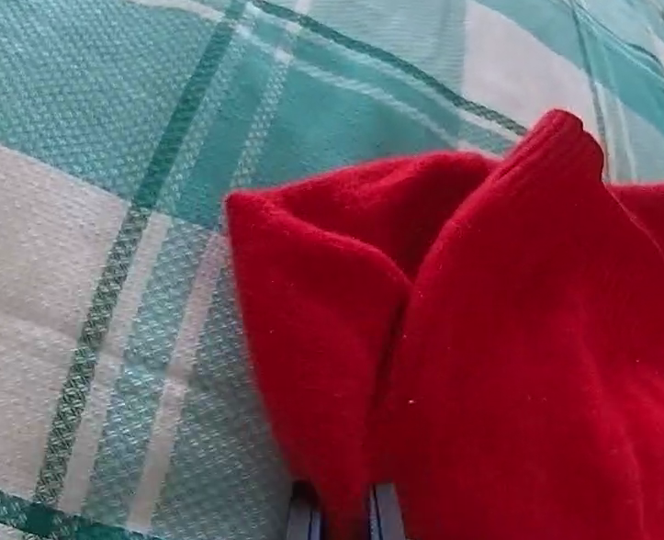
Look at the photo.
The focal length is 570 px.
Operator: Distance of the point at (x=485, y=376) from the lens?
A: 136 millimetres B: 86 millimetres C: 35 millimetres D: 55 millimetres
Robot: A
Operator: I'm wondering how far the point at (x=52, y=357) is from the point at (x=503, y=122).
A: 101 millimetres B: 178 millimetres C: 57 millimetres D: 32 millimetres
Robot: B
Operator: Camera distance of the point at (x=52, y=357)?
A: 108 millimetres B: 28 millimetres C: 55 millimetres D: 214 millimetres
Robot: A
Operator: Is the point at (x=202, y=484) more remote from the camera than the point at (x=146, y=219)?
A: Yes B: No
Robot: B
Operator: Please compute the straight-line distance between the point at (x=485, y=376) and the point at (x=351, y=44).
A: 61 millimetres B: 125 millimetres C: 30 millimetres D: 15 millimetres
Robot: B
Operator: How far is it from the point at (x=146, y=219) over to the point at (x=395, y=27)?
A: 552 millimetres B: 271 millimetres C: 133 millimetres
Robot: C
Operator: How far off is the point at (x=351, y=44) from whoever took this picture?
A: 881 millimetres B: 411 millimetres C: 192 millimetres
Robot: C
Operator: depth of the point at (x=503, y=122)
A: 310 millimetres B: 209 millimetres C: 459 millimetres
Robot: B
